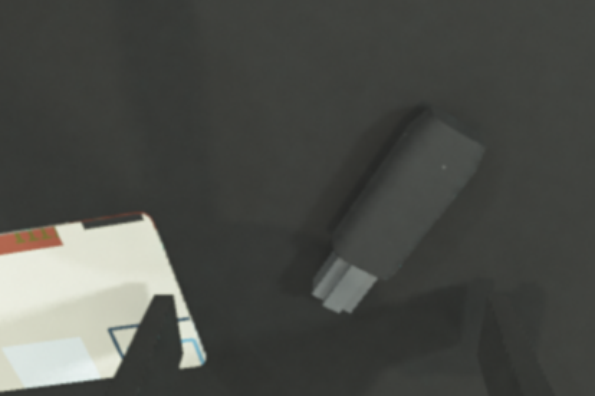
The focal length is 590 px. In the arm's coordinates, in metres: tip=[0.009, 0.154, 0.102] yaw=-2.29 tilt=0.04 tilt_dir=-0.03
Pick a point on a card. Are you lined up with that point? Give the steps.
Card: at (31, 303)
Going straight down, the gripper lands at: (331, 304)
Error right in the image ≈ -0.085 m
Error up in the image ≈ -0.001 m
Image right, in the arm's axes = (cos(yaw), sin(yaw)) = (cos(-2.29), sin(-2.29)) = (-0.659, -0.752)
Image up, in the arm's axes = (-sin(yaw), cos(yaw)) = (0.752, -0.659)
Move = error right × image right + error up × image up = -0.085 × (-0.659, -0.752) + (-0.001) × (0.752, -0.659) = (0.055, 0.065) m
Goal = tip + move = (0.009, 0.154) + (0.055, 0.065) = (0.064, 0.219) m
Length of the move = √(0.055² + 0.065²) = 0.085 m
Lined up (within 0.02 m)? 0.085 ≥ 0.02, so no
